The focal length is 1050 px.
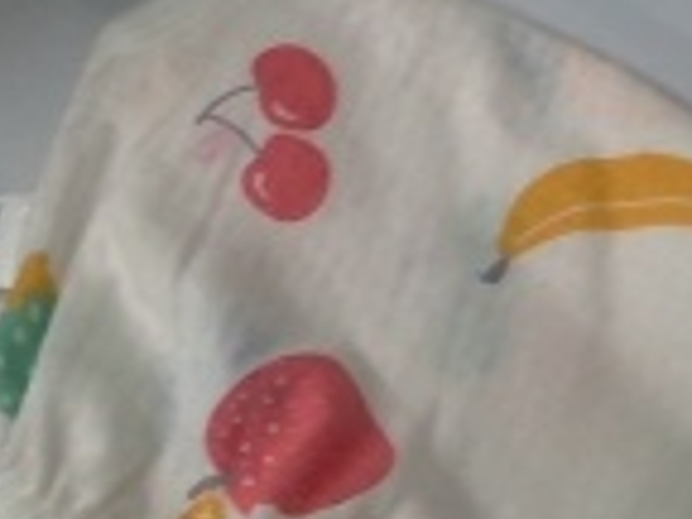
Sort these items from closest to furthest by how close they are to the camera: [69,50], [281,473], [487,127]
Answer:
[281,473] < [487,127] < [69,50]

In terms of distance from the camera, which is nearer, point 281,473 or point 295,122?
point 281,473

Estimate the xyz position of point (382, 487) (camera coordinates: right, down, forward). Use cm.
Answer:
(0.6, 3.5, 16.1)

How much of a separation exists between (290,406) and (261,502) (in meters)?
0.015

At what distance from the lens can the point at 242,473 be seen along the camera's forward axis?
16.1cm

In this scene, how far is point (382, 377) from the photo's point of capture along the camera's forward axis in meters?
0.174

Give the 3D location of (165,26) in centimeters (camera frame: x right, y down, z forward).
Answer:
(-3.4, -4.4, 19.7)

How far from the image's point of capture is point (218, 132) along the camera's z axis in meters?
0.183

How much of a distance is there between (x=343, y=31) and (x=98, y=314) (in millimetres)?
65

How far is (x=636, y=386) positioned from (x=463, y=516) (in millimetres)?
33

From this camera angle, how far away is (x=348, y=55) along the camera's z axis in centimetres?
18.4

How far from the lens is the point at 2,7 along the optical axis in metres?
0.271

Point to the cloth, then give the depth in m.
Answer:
(439, 358), 0.177 m

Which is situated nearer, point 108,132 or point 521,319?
point 521,319

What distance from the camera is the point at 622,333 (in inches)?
6.43

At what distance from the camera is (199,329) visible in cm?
17.5

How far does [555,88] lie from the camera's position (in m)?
0.182

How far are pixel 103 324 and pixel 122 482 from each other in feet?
0.088
